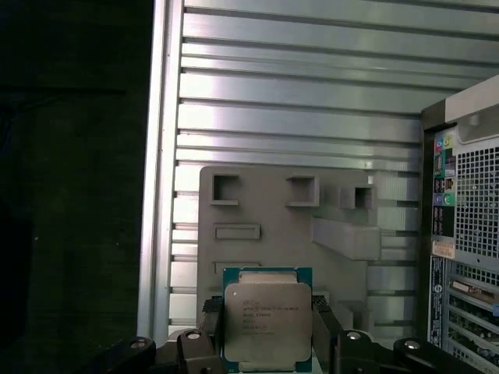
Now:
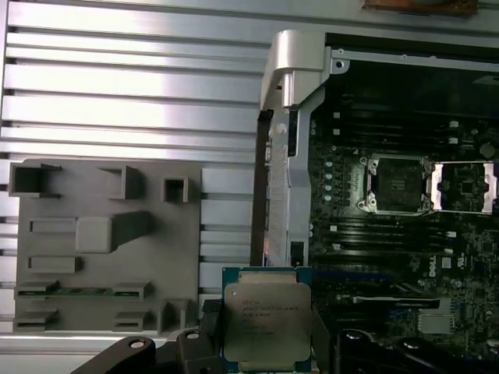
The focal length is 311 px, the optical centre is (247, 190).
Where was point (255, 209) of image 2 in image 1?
[423, 216]
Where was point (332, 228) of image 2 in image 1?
out of view
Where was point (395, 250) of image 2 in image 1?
out of view
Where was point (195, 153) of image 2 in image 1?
[361, 161]
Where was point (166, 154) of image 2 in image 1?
[335, 163]
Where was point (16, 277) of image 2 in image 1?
[197, 282]
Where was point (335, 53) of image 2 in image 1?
out of view
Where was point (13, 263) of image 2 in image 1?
[191, 269]
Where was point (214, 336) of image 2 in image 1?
on the gripper
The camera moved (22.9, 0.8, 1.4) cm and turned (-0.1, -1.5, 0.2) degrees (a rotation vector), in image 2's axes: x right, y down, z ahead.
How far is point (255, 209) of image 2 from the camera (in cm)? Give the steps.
Same point in image 1: (423, 216)
Lens distortion: small
With the camera's turn undone = (423, 216) rotated by (0.1, 1.5, -0.2) degrees = (434, 215)
Disparity in x = 434 − 255 = 179 px
Pixels from centre = 434 − 247 = 187 px
Depth = (focal length × move right − pixels from centre × move ahead) / disparity = (311 × 22.9 − 187 × 1.4) / 179 = (7121.9 − 261.8) / 179 = 6860.1 / 179 = 38.3 cm
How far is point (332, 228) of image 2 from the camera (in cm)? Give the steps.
Same point in image 1: out of view, so can't triangulate
Depth ≈ 36.2 cm
